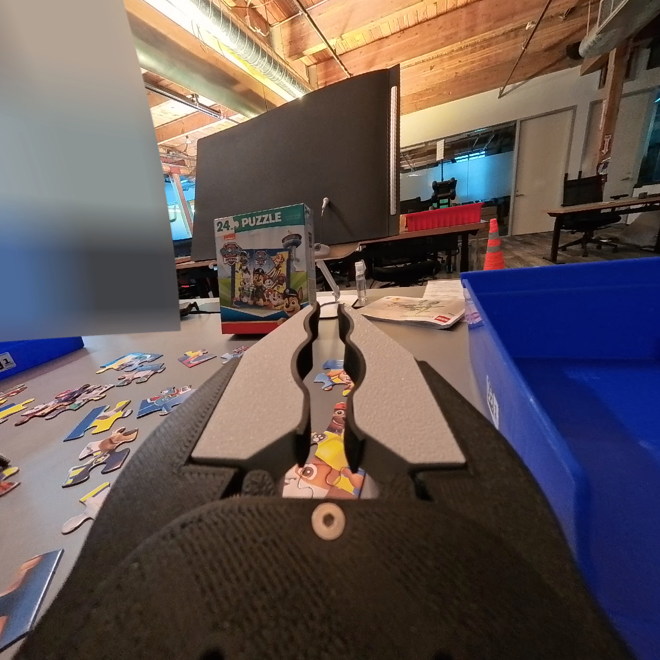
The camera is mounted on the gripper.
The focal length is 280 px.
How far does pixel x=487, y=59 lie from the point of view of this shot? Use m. About 4.796 m.
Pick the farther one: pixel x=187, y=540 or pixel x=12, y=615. I think pixel x=12, y=615.
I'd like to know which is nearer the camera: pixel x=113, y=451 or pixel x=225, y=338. Pixel x=113, y=451 is in front.
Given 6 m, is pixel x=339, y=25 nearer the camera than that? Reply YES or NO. YES
